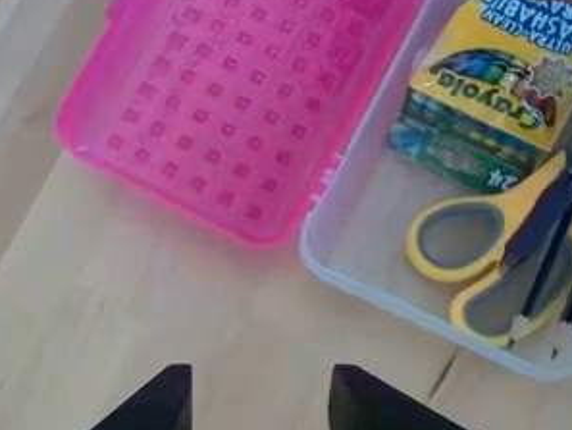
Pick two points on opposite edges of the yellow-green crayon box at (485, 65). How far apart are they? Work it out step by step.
Physical size ~ 7.1 cm
Endpoints: (438, 39), (570, 113)
Size in the image = sqrt((570 - 438)**2 + (113 - 39)**2) = 151 px
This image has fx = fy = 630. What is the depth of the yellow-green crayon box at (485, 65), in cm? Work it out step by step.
Depth = focal length * physical size / size in the image = 630 * 7.1 / 151 = 29.6 cm
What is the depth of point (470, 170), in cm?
31.6
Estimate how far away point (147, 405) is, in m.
0.088
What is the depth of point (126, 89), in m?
0.348
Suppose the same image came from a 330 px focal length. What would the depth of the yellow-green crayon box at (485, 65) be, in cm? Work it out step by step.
Depth = focal length * physical size / size in the image = 330 * 7.1 / 151 = 15.5 cm
